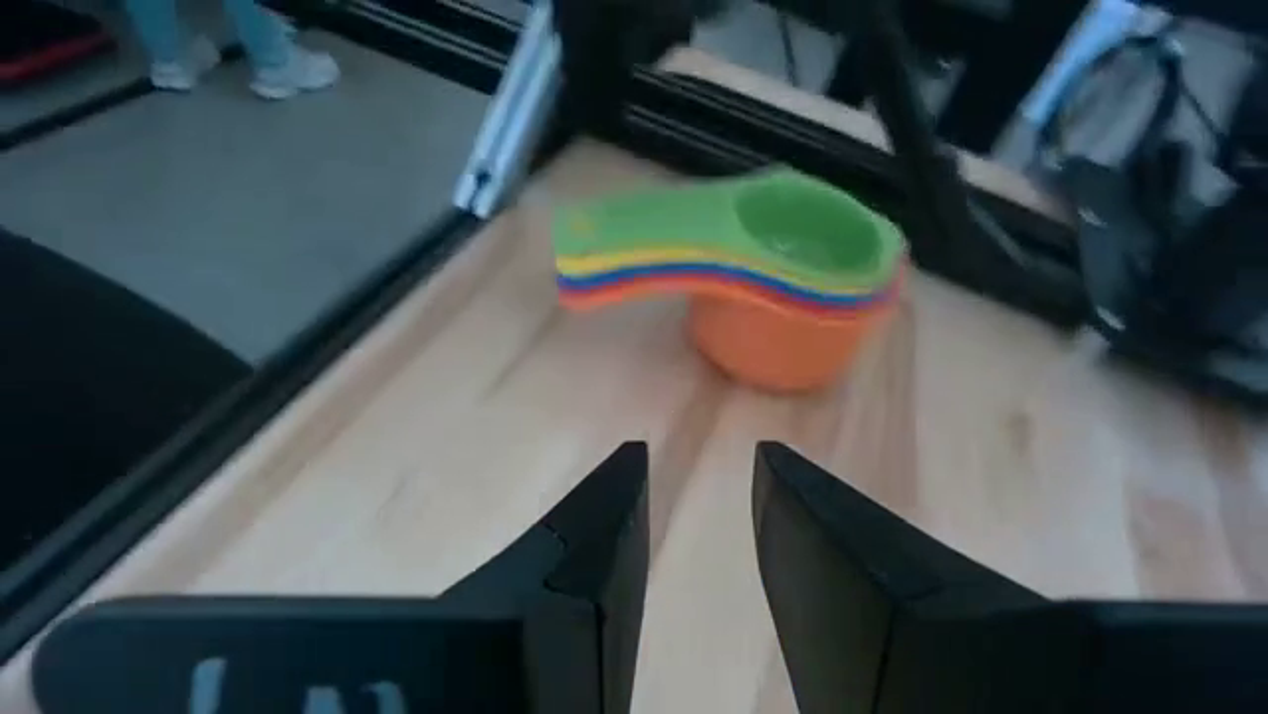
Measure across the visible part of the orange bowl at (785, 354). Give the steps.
Real size ~ 7.1 cm
Edge pixels: (693, 342), (860, 346)
Size in the image = sqrt((860 - 693)**2 + (346 - 342)**2) = 167 px
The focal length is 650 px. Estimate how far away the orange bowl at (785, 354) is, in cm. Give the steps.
Distance from the camera = focal length * real size / size in the image = 650 * 7.1 / 167 = 27.6 cm
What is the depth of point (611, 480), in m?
0.089
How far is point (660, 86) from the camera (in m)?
0.422
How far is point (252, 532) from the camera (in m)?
0.199
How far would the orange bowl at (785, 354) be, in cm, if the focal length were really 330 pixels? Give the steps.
Distance from the camera = focal length * real size / size in the image = 330 * 7.1 / 167 = 14.0 cm
